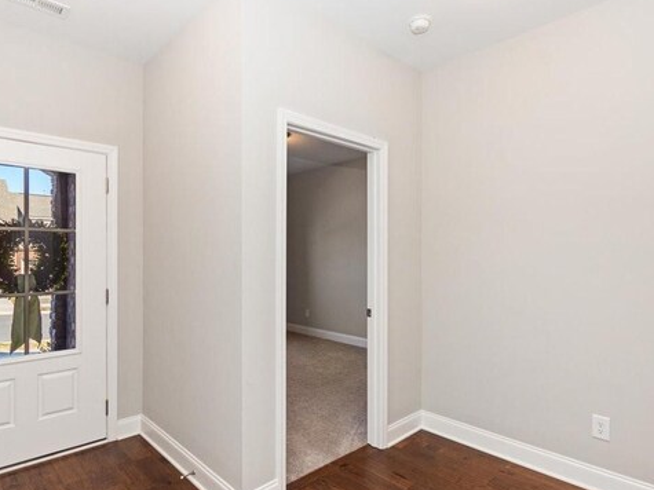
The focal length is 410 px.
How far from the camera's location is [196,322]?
7.97 ft

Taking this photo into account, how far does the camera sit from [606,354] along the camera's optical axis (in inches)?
91.4

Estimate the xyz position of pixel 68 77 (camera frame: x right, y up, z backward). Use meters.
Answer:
(-1.75, 1.13, -2.78)

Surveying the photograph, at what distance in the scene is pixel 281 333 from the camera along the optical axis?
87.6 inches

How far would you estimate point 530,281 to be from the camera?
263cm

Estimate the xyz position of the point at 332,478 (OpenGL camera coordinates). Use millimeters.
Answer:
(32, -1429, -2423)

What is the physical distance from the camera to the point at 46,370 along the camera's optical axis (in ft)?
8.61

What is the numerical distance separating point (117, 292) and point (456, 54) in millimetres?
2994

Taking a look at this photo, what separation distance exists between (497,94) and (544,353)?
1736 millimetres

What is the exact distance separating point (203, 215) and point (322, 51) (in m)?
1.22

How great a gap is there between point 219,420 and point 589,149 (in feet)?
8.63

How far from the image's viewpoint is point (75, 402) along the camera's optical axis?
272cm

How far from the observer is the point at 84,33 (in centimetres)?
270

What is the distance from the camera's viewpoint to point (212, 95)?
2.33 metres

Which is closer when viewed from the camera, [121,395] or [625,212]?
[625,212]

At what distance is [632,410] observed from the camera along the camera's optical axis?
2.22 meters

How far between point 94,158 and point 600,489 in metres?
3.82

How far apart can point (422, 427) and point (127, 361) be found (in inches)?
90.7

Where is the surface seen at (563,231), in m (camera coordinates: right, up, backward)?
(1.45, 0.08, -2.50)

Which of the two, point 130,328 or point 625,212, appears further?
point 130,328
